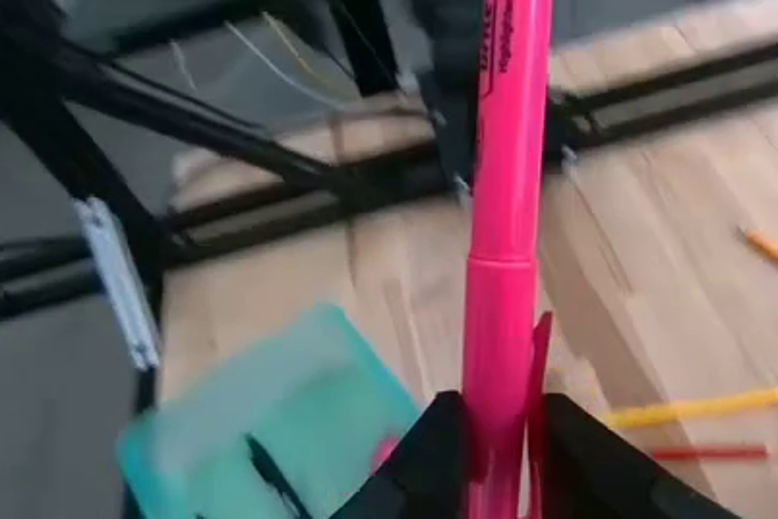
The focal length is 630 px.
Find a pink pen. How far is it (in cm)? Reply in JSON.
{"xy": [504, 351], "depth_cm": 10.0}
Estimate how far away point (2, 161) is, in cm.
248.0
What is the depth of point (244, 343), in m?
0.564
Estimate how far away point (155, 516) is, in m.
0.426
